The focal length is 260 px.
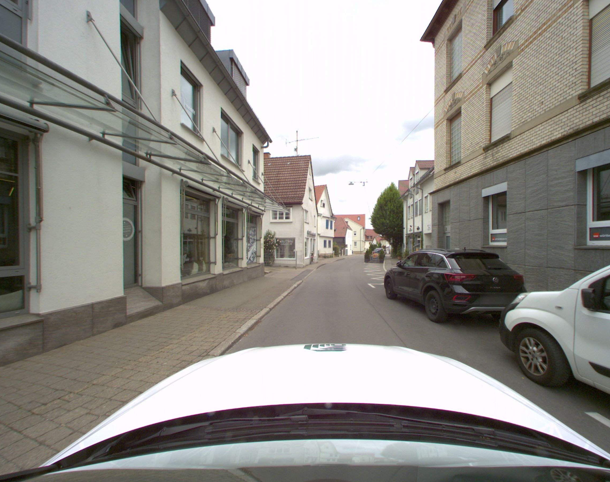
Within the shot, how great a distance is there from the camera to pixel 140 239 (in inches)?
245

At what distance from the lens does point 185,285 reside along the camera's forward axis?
697 centimetres

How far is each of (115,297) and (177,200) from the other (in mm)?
2715

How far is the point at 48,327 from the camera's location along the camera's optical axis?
3.83 m

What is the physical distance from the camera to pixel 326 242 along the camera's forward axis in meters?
38.3

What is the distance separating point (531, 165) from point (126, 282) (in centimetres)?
995

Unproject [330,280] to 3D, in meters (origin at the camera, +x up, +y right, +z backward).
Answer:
(-1.91, 1.26, -12.42)

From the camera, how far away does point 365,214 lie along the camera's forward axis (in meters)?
78.7

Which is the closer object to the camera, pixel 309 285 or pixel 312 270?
pixel 309 285

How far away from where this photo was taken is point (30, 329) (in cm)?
366

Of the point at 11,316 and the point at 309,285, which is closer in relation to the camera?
the point at 11,316

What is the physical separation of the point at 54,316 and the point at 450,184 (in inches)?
471

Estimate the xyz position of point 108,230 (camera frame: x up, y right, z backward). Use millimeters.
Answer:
(178, -3429, -4777)

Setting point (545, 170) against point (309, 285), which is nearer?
point (545, 170)

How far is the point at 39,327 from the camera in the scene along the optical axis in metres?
3.76

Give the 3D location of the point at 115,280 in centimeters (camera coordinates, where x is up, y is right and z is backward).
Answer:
(-72, -342, -492)

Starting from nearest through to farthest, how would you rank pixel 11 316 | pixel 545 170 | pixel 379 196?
pixel 11 316 < pixel 545 170 < pixel 379 196

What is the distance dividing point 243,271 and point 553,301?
9.86 m

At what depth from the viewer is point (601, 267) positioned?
7.53 feet

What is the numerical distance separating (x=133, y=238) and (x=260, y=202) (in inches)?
304

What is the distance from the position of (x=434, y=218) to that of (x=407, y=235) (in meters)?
19.6

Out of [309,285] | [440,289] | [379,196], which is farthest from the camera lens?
[379,196]

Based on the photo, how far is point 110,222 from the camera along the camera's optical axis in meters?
4.85
